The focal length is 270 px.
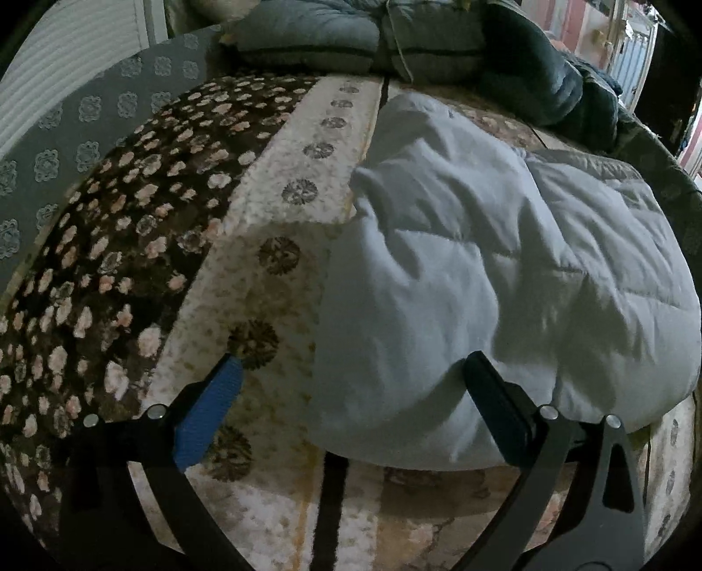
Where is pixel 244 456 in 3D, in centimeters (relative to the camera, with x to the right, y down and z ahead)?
(-8.0, 13.3, 16.5)

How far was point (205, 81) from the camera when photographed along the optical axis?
609mm

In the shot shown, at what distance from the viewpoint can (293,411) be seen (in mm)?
190

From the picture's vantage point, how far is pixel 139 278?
9.79 inches

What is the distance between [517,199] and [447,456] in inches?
5.44

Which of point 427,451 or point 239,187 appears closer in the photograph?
point 427,451

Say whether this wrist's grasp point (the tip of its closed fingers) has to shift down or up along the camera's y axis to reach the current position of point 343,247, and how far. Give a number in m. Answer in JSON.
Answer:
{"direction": "up", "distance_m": 0.052}

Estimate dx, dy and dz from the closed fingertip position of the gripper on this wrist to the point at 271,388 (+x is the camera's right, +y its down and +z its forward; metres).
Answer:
(-0.062, 0.051, 0.069)

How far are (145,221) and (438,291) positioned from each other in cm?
38.6

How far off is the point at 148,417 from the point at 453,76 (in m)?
0.926

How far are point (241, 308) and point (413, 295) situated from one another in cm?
17.7

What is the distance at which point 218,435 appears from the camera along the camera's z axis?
17.2 cm

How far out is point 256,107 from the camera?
0.473 meters

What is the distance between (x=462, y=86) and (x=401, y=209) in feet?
2.692

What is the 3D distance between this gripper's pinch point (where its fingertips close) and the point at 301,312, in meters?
0.116

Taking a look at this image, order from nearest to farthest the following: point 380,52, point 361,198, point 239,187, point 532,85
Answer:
1. point 361,198
2. point 239,187
3. point 532,85
4. point 380,52

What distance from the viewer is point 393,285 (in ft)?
0.386

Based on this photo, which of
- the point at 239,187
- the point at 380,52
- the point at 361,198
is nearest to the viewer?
the point at 361,198

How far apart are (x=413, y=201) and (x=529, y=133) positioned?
0.657 meters

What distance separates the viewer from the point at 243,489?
148 millimetres

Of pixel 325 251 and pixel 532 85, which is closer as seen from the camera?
pixel 325 251

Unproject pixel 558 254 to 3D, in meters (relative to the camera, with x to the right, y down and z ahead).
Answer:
(0.109, -0.014, 0.111)

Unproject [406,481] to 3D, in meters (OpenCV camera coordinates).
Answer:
(0.042, 0.149, 0.160)

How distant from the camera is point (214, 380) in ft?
0.281

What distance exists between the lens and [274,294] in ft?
0.811

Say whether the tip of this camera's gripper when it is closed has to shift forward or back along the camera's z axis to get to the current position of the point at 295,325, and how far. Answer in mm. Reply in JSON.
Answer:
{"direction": "forward", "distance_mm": 101}

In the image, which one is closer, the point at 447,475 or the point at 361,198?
the point at 361,198
